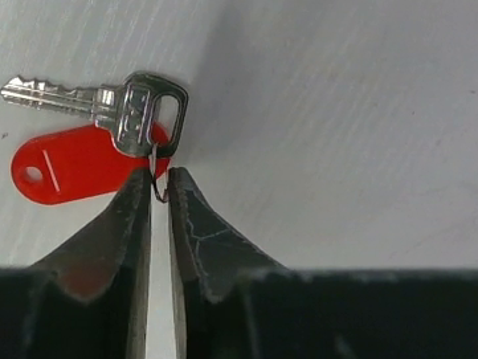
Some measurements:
In photo terms, if a rope tied to the red-tagged key @ [77, 163] is pulled leftwards, does the red-tagged key @ [77, 163] move toward the centre or away from the centre? away from the centre
With 12 o'clock as straight ahead, which is closer to the direction of the red-tagged key @ [77, 163] for a viewer in front of the camera looking back at it: 3 o'clock or 9 o'clock? 3 o'clock
